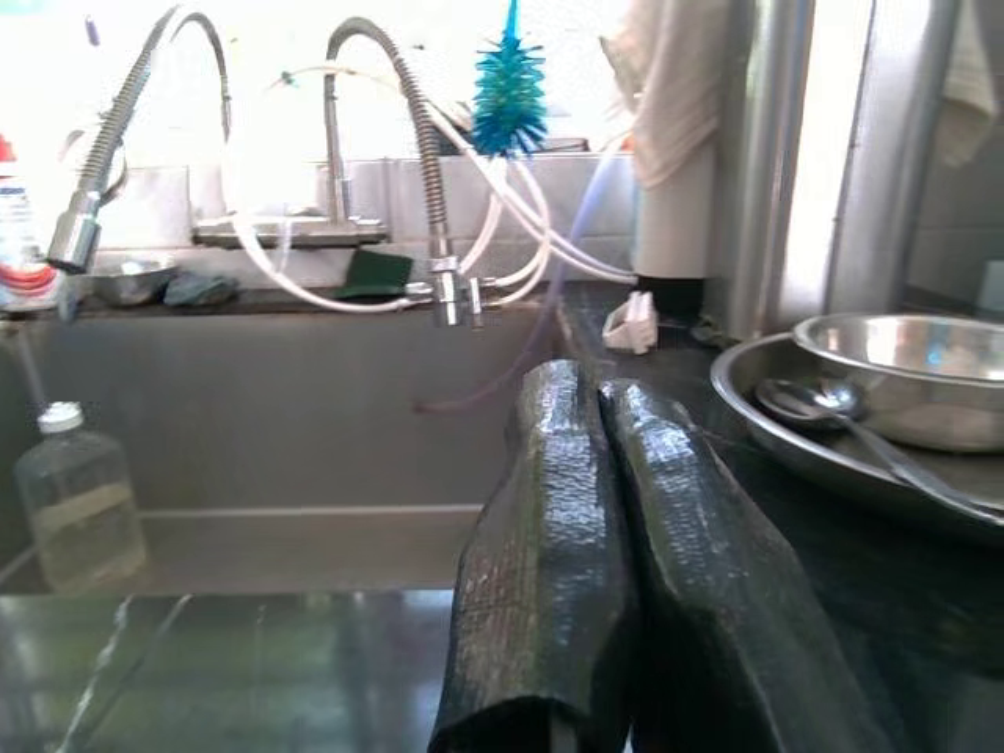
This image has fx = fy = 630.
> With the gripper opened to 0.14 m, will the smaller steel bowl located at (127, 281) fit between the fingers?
yes
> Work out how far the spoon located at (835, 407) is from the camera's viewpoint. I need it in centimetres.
28.2 cm
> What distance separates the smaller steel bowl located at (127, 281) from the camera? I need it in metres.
0.600 m
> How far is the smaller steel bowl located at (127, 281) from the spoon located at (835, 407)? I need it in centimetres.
60.5 cm
